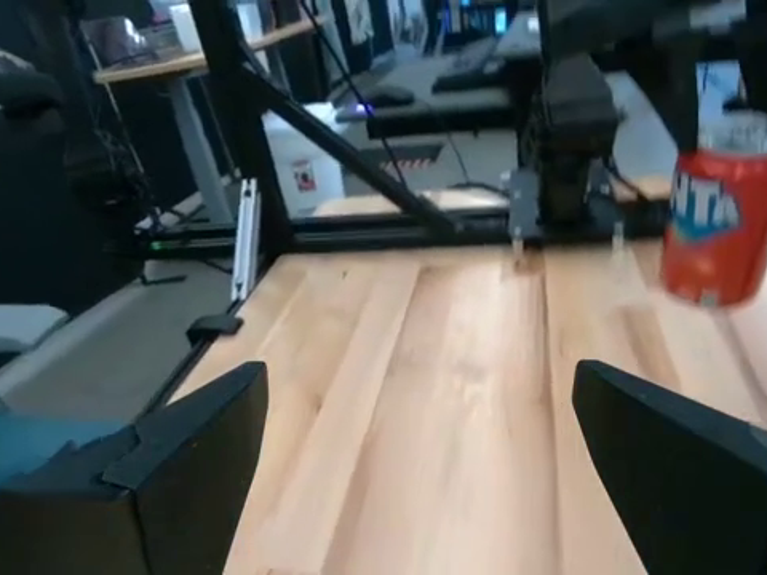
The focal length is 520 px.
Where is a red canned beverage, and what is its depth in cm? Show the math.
Pixel: (735, 178)
Opposite edges: (704, 303), (751, 114)
Span in the image = √((751 − 704)² + (303 − 114)²) = 195 px
Actual span ≈ 12.1 cm
Depth = focal length × actual span ÷ span in the image = 520 × 12.1 ÷ 195 = 32.3 cm
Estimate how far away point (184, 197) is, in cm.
314.4
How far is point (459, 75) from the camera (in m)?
1.043
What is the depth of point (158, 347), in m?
2.095
